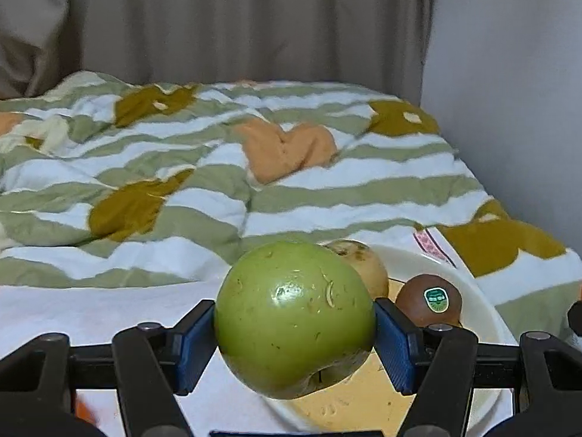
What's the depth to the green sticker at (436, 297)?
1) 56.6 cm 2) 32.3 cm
2
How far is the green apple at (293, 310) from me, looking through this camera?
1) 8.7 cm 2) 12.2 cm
2
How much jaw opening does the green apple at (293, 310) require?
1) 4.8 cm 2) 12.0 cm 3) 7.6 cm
1
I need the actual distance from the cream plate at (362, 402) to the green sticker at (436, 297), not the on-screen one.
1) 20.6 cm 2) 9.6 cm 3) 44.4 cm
2
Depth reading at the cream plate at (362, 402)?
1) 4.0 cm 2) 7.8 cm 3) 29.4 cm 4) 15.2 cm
3
